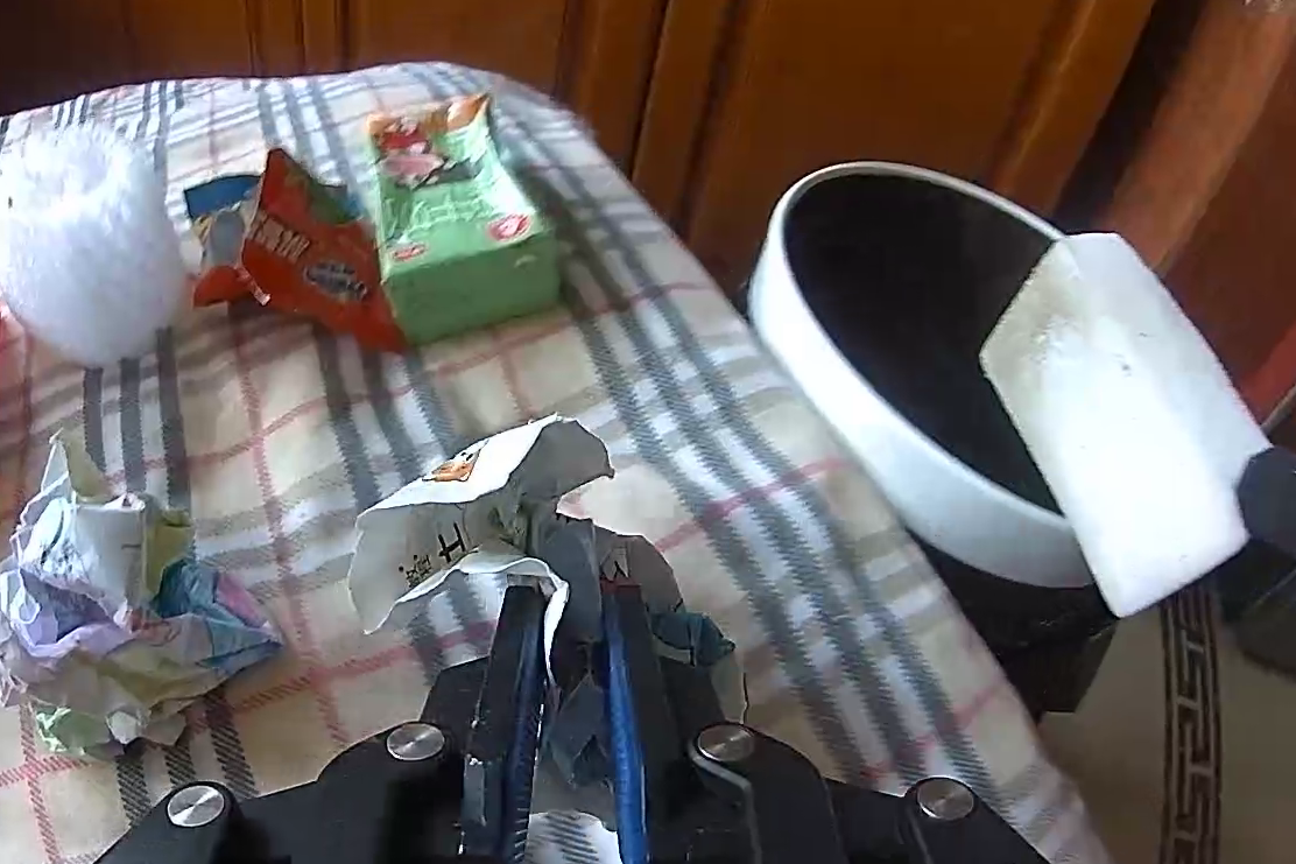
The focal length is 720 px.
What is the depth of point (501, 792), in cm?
7.3
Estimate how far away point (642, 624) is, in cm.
10.7
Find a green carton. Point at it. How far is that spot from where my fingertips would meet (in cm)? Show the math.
Where the fingertips would meet: pixel (563, 613), depth ≈ 13.1 cm
Green carton: pixel (466, 251), depth ≈ 19.4 cm
Forward = object depth - fingertip depth = 19.4 - 13.1 = 6.3 cm
Right of the fingertips ≈ -2.7 cm
Down from the fingertips ≈ -8.3 cm
Total distance = √(forward² + right² + down²) = √(6.3² + (-2.7)² + (-8.3)²) = 10.8 cm
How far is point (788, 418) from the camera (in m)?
0.20
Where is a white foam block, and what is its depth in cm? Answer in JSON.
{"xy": [1120, 399], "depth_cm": 11.4}
